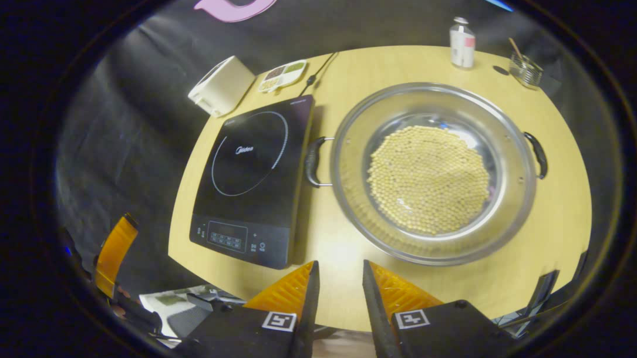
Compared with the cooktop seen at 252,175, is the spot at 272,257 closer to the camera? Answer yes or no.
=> Yes.
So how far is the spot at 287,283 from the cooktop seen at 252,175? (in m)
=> 0.255 meters.
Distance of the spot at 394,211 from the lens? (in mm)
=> 249 millimeters.
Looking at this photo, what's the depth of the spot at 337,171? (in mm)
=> 240 millimeters.
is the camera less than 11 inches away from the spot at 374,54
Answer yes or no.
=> No.
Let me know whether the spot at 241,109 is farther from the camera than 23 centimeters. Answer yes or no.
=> Yes.
